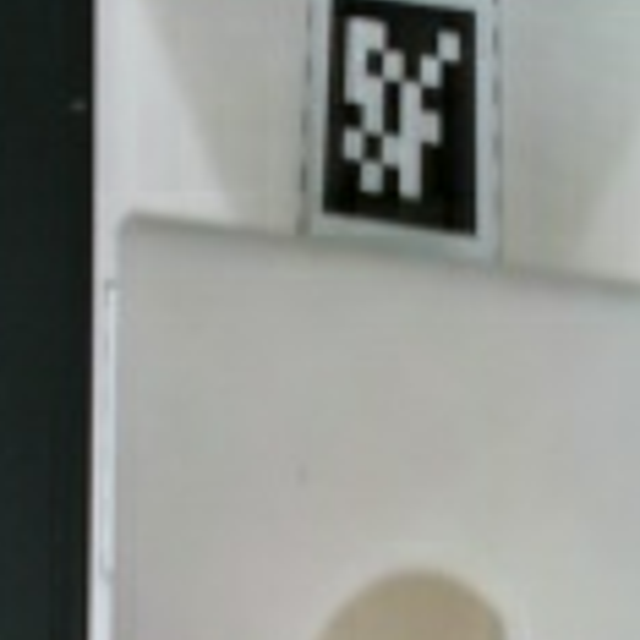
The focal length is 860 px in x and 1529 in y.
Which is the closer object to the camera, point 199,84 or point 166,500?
point 166,500

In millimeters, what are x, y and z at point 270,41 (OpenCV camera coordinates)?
(-7, -24, 132)

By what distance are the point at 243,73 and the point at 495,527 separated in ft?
0.224

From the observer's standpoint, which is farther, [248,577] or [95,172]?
[95,172]

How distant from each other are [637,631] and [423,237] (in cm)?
5.7

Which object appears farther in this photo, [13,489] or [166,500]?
[13,489]

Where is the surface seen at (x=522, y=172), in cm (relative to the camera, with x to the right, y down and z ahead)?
(3.2, -1.3, 13.5)

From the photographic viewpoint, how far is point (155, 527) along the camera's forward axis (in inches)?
3.09

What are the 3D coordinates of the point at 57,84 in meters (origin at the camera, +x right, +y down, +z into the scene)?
(-0.041, -0.021, 0.135)

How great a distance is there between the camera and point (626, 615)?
0.080 meters

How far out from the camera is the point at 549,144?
13.5 centimetres

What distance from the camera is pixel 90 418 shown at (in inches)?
5.59

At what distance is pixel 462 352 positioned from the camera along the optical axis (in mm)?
78

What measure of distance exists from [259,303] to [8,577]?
0.087 meters

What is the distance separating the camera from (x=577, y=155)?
0.135 meters

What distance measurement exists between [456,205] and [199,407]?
6.4 centimetres

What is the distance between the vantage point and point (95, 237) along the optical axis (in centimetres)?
13.7

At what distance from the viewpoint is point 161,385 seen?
7.7cm

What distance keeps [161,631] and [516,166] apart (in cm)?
7.8

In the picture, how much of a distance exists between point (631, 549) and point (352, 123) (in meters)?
0.063

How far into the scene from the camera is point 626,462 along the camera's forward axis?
0.259ft
